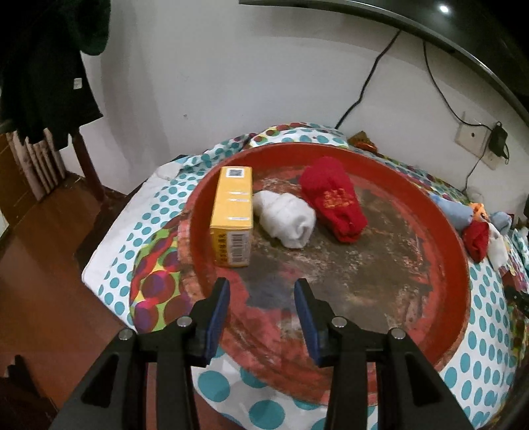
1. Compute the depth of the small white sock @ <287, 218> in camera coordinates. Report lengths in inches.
Depth: 7.0 inches.
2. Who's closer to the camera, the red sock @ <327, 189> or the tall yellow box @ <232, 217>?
The tall yellow box is closer.
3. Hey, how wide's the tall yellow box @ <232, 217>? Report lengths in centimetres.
Looks like 3.1 centimetres.
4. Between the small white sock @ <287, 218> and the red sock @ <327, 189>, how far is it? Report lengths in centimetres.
Just about 6.6 centimetres.
